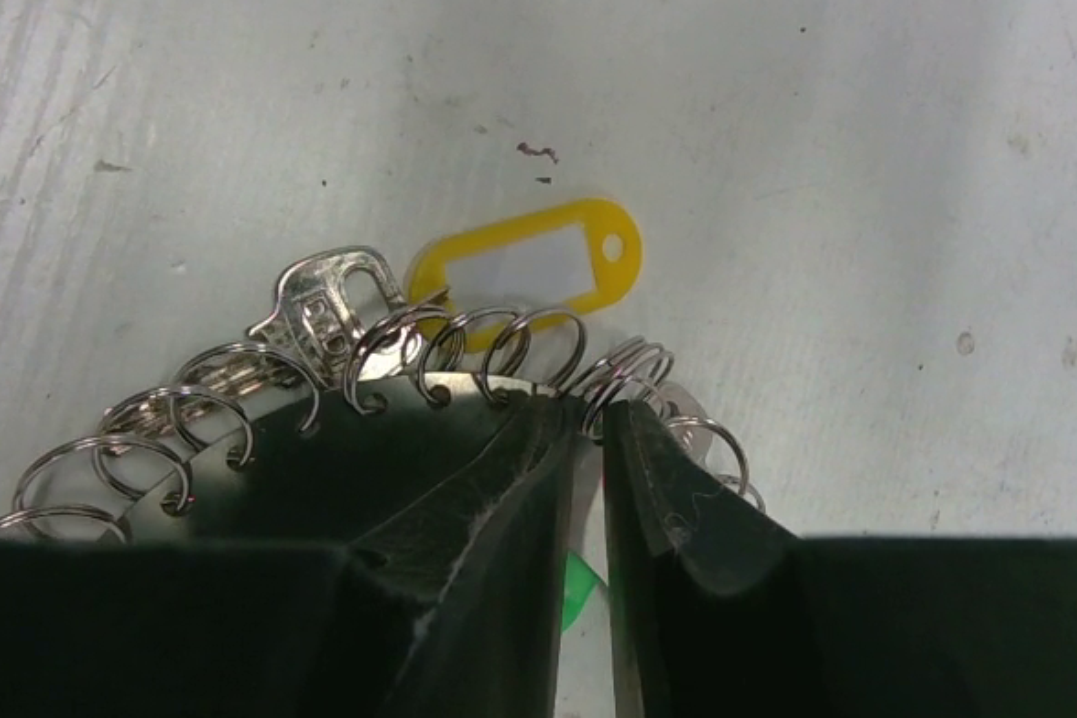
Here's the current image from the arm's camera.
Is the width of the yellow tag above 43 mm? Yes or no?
no
